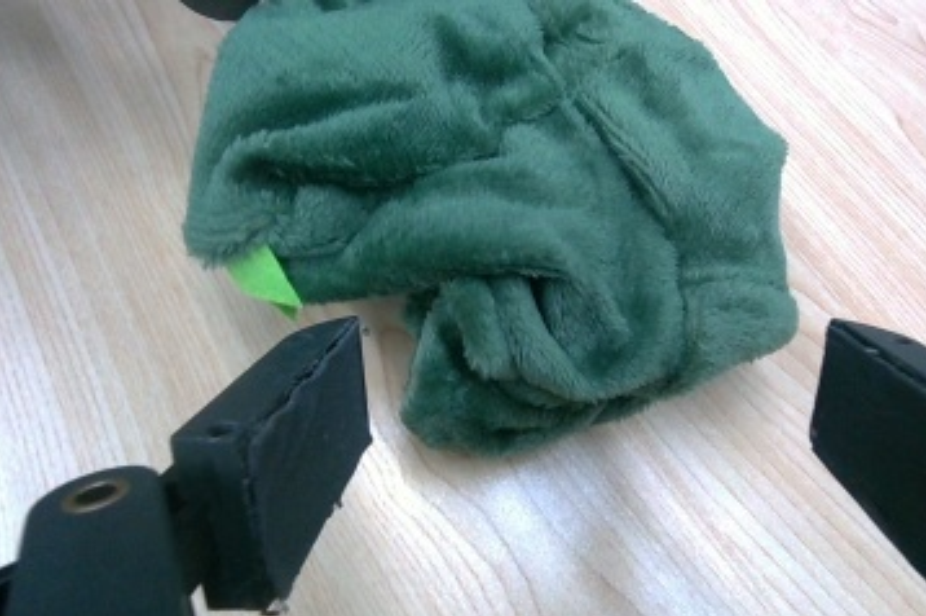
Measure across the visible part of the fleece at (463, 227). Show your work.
Physical span ≈ 13.7 cm
Edge pixels: (184, 227), (777, 227)
Span in the image = 777 - 184 = 593 px
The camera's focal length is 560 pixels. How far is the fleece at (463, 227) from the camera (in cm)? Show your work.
Distance = focal length * physical span / span in the image = 560 * 13.7 / 593 = 12.9 cm
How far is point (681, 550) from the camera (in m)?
0.149
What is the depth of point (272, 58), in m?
0.125
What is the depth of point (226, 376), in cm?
15.2
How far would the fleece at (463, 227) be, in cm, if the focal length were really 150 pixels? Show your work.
Distance = focal length * physical span / span in the image = 150 * 13.7 / 593 = 3.5 cm
